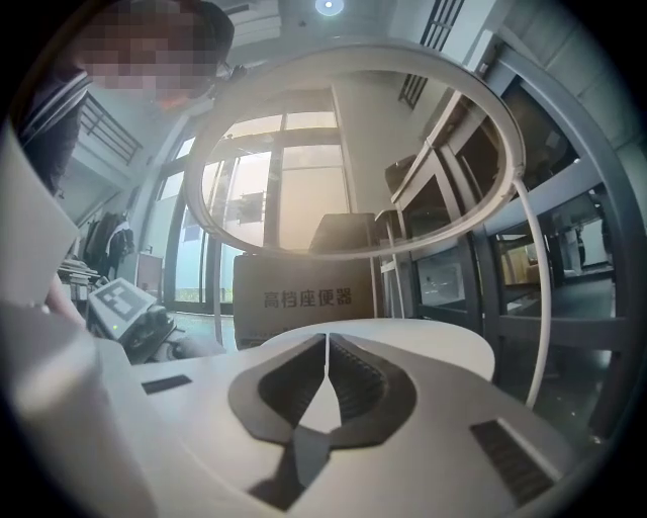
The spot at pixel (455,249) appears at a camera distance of 0.408 meters.
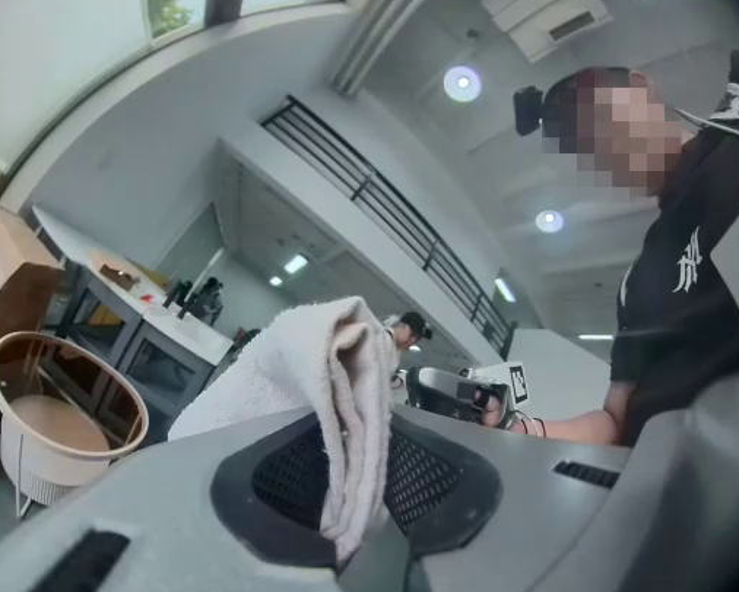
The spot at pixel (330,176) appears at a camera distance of 2.776 meters.
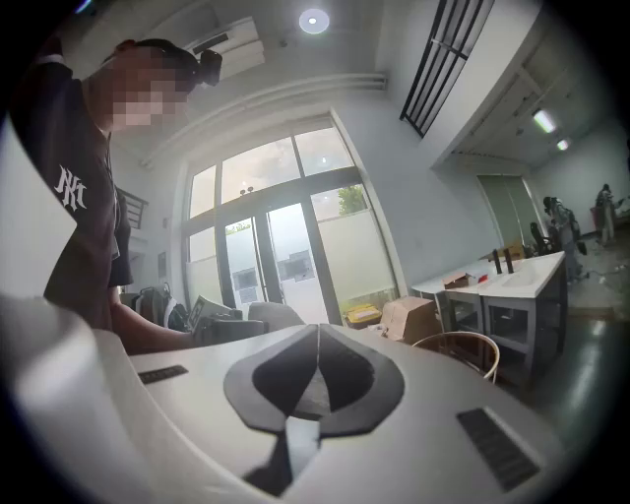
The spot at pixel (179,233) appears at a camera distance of 2.352 meters.
